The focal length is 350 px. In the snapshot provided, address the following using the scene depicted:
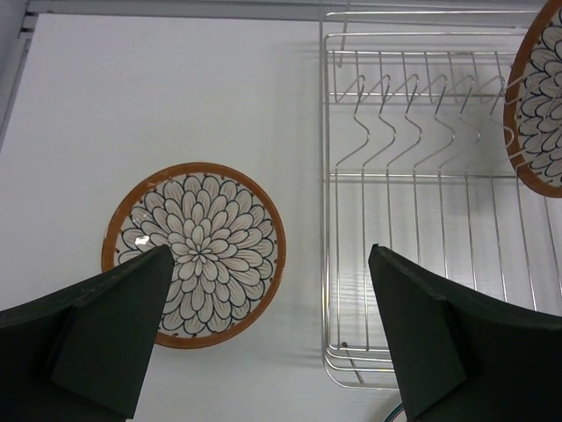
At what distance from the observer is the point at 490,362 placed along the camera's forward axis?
62 millimetres

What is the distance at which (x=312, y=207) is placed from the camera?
421mm

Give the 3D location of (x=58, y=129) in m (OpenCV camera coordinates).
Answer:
(-0.306, -0.111, 0.461)

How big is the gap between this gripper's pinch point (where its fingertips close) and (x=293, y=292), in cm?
25.7

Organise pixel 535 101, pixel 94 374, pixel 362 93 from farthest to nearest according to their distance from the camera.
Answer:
pixel 362 93 > pixel 535 101 > pixel 94 374

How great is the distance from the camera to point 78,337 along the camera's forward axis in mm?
83

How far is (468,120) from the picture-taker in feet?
1.458

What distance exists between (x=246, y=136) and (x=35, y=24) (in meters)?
0.383

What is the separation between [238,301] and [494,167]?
0.353 m

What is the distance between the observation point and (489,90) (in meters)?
0.456

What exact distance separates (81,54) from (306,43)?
0.326m

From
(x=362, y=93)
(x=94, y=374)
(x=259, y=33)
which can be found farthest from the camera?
(x=259, y=33)

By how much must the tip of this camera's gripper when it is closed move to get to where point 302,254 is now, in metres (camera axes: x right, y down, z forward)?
(0.028, 0.032, 0.256)

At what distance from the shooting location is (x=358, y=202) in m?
0.420

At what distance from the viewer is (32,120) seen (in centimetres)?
46.7

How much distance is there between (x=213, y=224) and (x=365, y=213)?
0.183 m

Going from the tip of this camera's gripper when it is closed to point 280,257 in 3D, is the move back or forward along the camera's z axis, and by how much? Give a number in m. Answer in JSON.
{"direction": "forward", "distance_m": 0.225}

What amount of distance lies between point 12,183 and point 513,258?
0.629 m

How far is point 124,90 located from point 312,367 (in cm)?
43.4

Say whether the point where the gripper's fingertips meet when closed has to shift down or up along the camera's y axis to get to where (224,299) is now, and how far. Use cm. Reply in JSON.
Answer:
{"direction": "down", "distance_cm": 8.0}

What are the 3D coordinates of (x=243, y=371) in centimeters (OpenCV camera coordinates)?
(-4.4, 17.4, 37.4)

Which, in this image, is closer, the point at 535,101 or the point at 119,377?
the point at 119,377

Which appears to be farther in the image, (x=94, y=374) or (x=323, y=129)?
(x=323, y=129)

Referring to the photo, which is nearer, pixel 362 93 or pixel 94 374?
pixel 94 374

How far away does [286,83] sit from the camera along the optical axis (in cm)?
46.8

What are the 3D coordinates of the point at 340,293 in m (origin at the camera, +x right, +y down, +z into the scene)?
(0.064, 0.093, 0.393)

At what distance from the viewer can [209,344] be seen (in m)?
0.349
